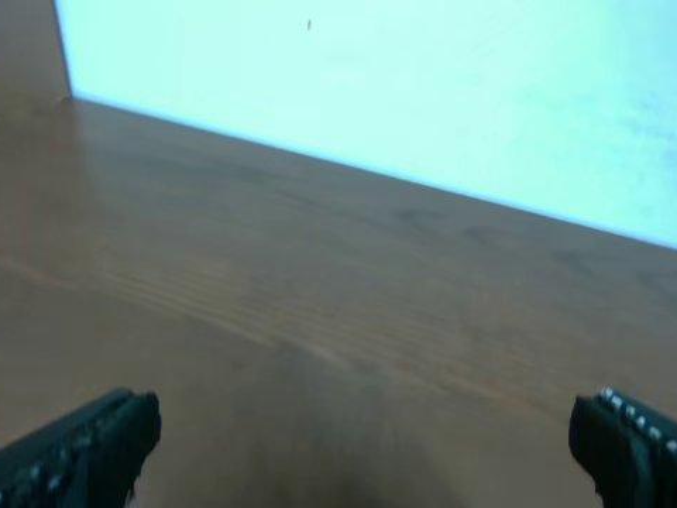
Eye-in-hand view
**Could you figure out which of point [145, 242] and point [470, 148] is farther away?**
Point [470, 148].

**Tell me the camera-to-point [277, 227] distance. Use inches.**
19.3 in.

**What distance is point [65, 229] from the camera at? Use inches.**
17.3 in.

